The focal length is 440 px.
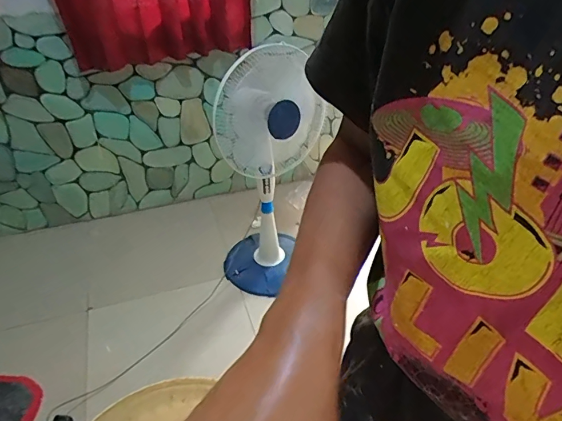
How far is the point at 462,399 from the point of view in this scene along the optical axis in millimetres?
309

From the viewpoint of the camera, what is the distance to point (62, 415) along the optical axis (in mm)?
1381

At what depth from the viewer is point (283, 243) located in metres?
2.02

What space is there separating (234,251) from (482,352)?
1.71 metres

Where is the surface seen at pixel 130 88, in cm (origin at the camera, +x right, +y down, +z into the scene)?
(-62.3, -50.6, 183.8)

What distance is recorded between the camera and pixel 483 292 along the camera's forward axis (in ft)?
0.83

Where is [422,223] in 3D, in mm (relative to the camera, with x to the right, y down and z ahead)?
(86, 8, 267)

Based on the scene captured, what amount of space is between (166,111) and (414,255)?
1844 millimetres

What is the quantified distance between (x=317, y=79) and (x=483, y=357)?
0.844ft

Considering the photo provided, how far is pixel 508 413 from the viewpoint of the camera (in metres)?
0.27

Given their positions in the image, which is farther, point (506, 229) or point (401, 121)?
point (401, 121)

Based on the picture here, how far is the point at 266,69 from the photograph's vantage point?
1.40 metres

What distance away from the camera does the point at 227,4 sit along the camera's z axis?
170.3 cm

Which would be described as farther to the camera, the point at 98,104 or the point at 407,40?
the point at 98,104

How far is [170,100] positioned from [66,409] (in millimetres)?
1244

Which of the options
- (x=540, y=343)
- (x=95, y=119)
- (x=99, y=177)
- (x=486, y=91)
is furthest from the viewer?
(x=99, y=177)

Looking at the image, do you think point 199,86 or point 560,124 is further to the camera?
point 199,86

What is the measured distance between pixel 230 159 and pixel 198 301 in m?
0.69

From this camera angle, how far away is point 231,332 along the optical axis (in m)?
1.69

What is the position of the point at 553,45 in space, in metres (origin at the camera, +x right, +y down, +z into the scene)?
(0.117, -0.071, 0.185)

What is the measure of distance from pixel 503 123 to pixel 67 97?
1.84 m

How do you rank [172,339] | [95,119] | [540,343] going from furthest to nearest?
1. [95,119]
2. [172,339]
3. [540,343]

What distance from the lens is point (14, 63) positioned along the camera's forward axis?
5.232 feet
